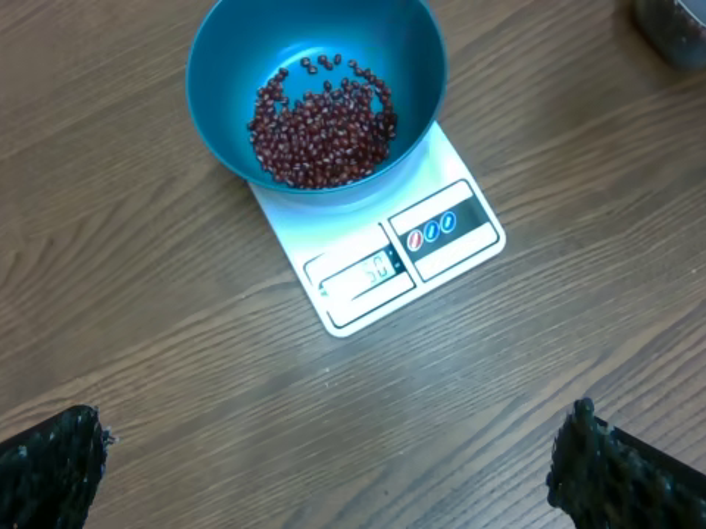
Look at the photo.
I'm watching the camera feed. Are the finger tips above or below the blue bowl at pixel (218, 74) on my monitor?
Below.

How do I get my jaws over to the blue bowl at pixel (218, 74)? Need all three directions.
85 mm to the left, 46 mm up and 292 mm forward.

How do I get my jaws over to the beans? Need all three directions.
11 mm to the left, 9 mm up and 296 mm forward.

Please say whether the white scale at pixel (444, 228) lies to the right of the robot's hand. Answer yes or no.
yes

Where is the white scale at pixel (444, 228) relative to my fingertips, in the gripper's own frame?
81 mm to the right, 62 mm down and 266 mm forward.

